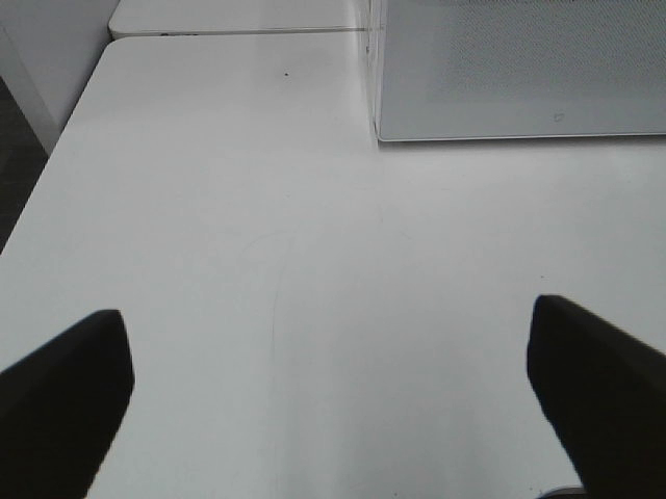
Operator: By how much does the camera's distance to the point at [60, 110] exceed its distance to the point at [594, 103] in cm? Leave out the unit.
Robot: 11.3
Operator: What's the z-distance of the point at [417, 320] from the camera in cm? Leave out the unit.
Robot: 40.0
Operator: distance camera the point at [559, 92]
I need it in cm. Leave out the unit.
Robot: 47.7
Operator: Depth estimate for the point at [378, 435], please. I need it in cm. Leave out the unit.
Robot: 34.4
